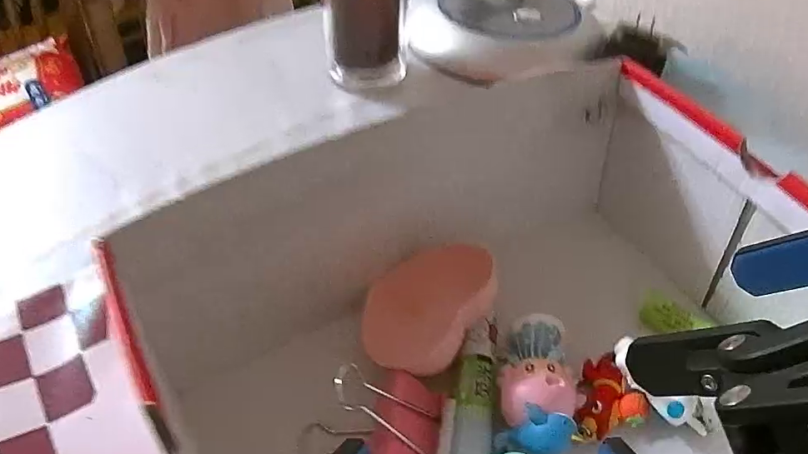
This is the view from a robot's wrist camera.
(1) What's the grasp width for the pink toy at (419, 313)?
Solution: 0.073 m
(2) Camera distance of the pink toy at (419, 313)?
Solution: 0.287 m
